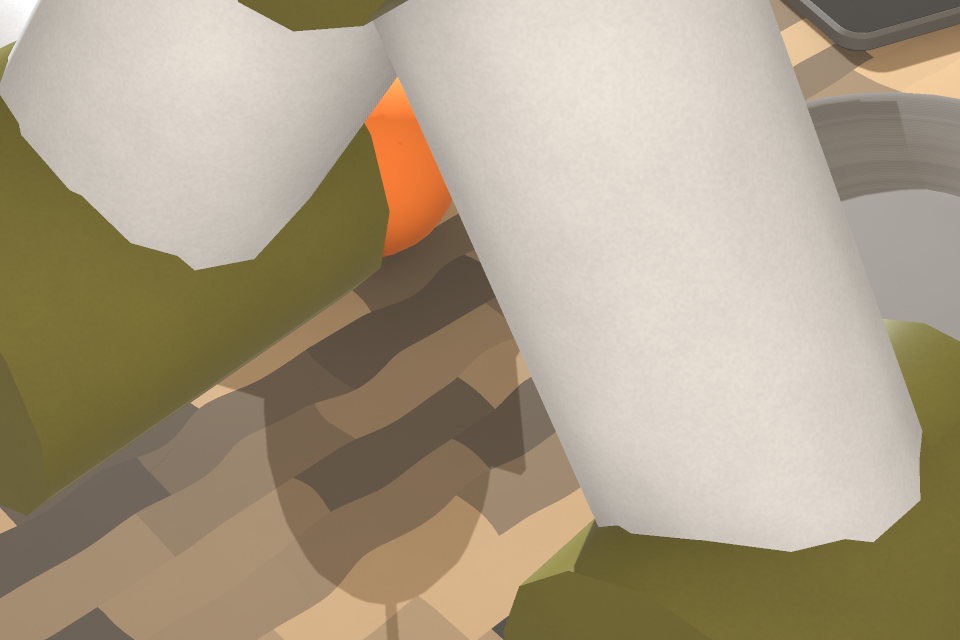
[request] distance from camera to point (567, 519) in centimetres?
[reply] 44.2 cm
[request] How far from the camera would you say point (945, 305) is in centimetres?
[reply] 49.8 cm
[request] Is point (896, 209) more remote from the camera than point (163, 228)? (yes/no)
[reply] yes
